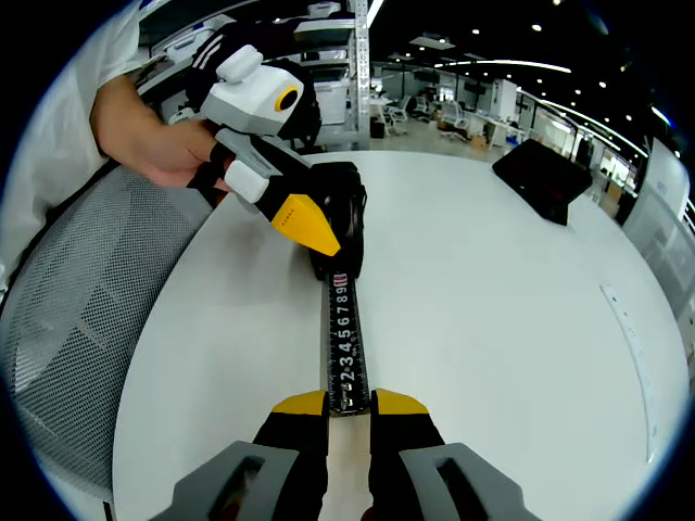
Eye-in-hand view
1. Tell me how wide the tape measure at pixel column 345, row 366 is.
2.1cm
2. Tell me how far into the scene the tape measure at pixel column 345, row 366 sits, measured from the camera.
12.2cm
